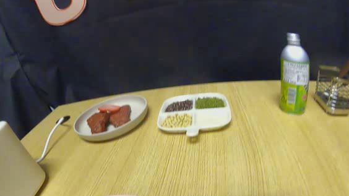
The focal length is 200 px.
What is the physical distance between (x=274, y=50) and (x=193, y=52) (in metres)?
0.28

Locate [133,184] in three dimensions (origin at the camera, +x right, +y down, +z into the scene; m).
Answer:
(-0.063, 0.153, 0.284)

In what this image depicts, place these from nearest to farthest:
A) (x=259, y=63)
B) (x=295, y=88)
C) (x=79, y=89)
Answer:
(x=295, y=88) → (x=259, y=63) → (x=79, y=89)

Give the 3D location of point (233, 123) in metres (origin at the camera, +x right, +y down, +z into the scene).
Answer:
(0.121, 0.055, 0.402)

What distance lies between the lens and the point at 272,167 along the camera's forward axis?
0.27 metres

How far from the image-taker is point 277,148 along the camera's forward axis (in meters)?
0.31

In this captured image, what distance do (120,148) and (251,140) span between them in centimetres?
25.6

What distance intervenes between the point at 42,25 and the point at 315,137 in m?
1.08

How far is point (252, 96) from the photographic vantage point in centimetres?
50.3

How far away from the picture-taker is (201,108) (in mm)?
462

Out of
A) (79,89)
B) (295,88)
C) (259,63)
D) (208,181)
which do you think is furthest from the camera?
(79,89)

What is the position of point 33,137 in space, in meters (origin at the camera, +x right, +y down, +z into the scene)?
(-0.457, 0.120, 0.540)

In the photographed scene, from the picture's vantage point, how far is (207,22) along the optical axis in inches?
24.93

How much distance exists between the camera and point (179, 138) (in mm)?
384

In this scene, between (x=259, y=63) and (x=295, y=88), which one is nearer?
(x=295, y=88)

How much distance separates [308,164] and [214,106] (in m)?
0.25

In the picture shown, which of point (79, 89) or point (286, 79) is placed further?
point (79, 89)

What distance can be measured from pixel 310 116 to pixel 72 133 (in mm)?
593

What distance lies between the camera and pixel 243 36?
2.064 feet

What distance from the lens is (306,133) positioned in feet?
1.08

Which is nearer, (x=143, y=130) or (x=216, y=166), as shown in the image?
(x=216, y=166)

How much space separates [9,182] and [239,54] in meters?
0.73

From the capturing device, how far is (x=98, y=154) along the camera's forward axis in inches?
14.98
